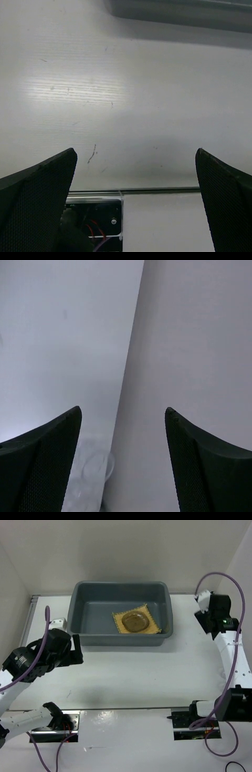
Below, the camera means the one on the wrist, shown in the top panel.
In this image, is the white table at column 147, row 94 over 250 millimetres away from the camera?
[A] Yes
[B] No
[A] Yes
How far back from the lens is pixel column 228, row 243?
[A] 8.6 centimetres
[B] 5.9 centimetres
[A] 8.6 centimetres
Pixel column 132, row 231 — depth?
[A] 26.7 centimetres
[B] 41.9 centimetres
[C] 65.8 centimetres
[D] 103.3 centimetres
[B] 41.9 centimetres
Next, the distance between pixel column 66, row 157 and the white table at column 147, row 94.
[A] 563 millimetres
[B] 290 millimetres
[B] 290 millimetres
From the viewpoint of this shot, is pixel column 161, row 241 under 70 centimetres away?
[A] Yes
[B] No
[A] Yes
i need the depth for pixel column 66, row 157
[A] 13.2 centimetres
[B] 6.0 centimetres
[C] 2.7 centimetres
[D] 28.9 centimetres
[A] 13.2 centimetres
